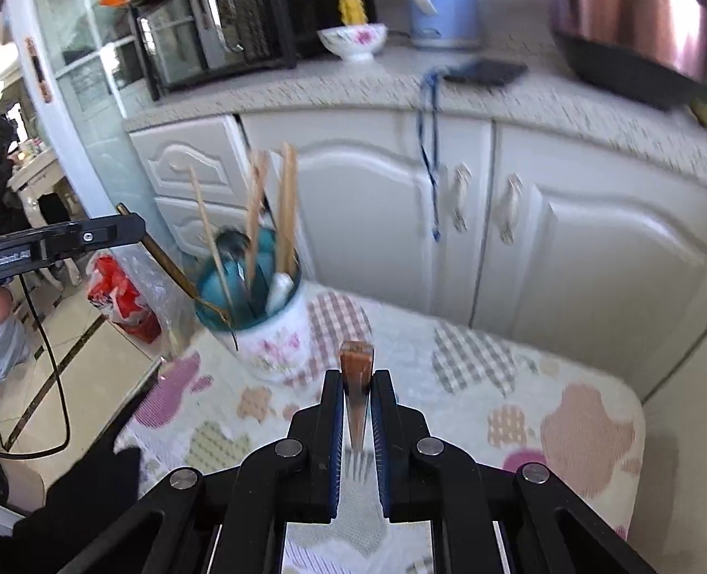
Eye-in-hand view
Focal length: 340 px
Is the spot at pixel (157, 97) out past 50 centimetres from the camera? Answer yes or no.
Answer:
Yes.
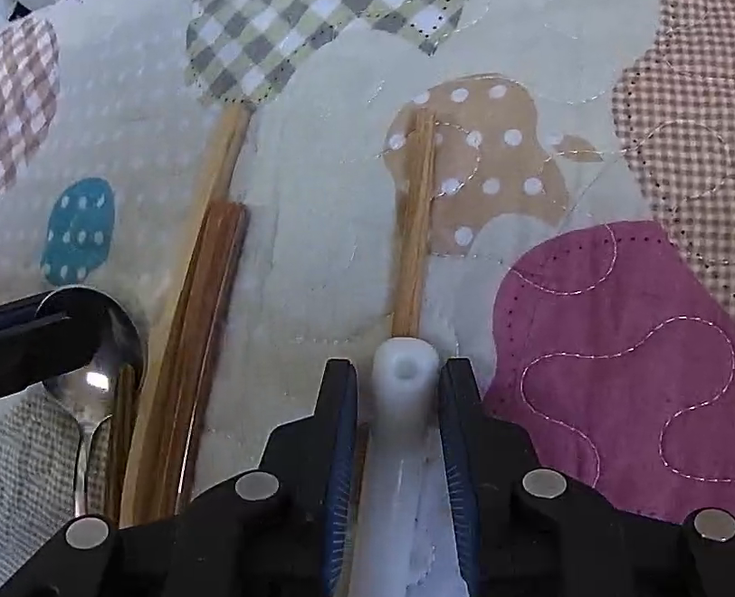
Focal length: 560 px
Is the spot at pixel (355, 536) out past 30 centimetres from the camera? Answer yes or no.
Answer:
No.
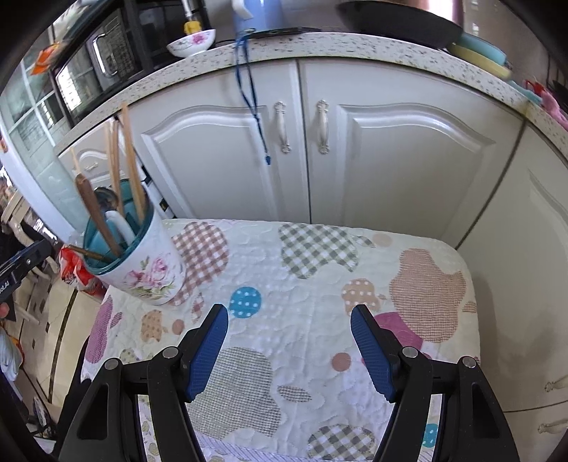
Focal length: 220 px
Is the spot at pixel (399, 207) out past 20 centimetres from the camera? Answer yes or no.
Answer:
Yes.
